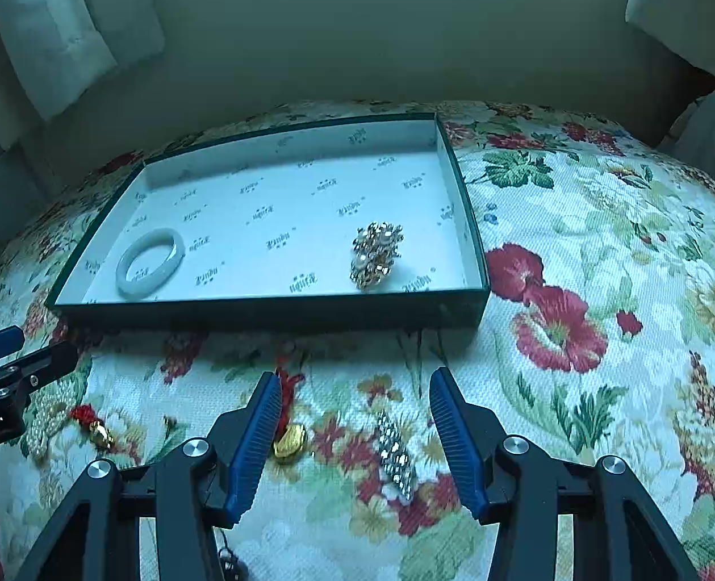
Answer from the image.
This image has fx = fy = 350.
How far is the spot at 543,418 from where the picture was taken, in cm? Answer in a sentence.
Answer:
From where the picture was taken, the spot at 543,418 is about 15.1 centimeters away.
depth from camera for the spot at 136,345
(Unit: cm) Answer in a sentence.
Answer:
From where the picture was taken, the spot at 136,345 is about 21.2 centimeters away.
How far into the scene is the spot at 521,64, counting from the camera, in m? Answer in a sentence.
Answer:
The distance from the camera to the spot at 521,64 is 0.423 meters.
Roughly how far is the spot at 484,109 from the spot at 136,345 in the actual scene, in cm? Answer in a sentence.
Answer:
Between the spot at 484,109 and the spot at 136,345, the distance is 48.9 centimeters.
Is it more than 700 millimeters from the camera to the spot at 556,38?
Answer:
No
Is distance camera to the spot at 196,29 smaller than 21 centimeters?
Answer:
No
